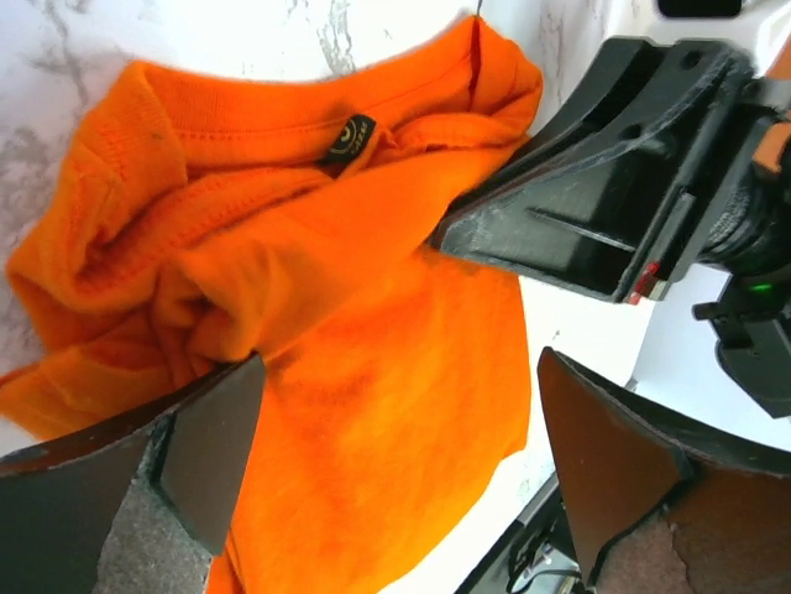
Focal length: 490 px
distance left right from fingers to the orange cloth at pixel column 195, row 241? Roughly 4.9 cm left for the orange cloth at pixel column 195, row 241.
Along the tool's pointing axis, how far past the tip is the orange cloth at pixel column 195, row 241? The orange cloth at pixel column 195, row 241 is 0.6 cm ahead.
